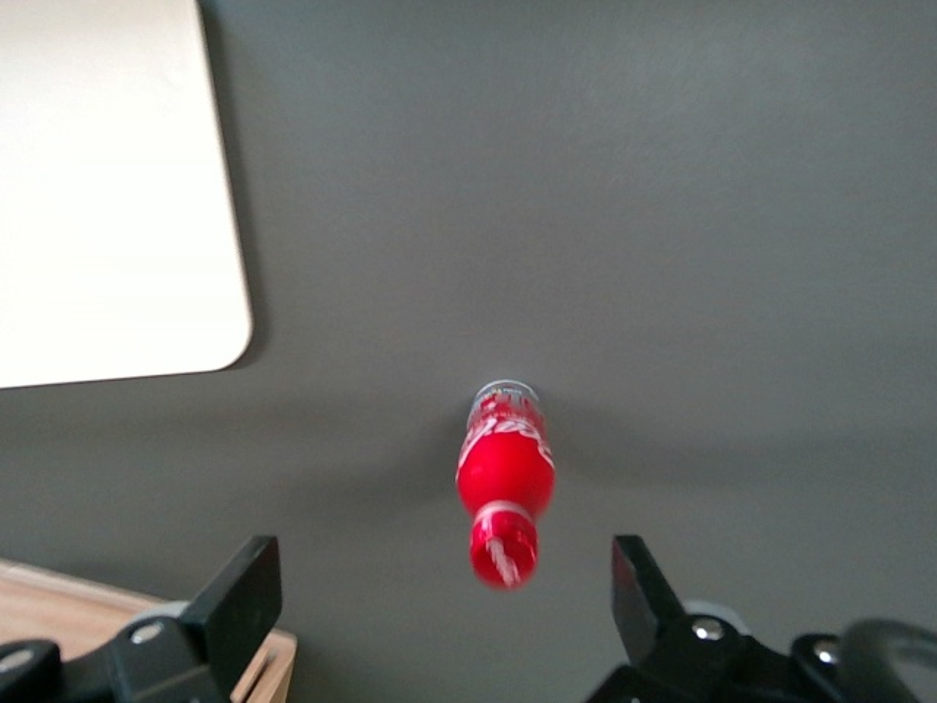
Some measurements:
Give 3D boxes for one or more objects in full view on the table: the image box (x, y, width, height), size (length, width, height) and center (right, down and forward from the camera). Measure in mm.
red bottle: [457, 381, 98, 208], [44, 33, 186], [19, 52, 297] mm

